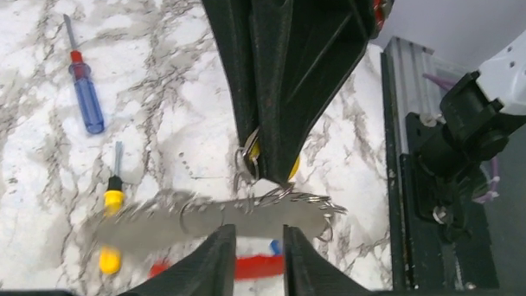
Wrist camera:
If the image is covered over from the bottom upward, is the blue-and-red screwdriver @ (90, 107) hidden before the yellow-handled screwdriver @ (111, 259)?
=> no
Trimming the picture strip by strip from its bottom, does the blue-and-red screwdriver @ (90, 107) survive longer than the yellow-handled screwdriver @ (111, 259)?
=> yes
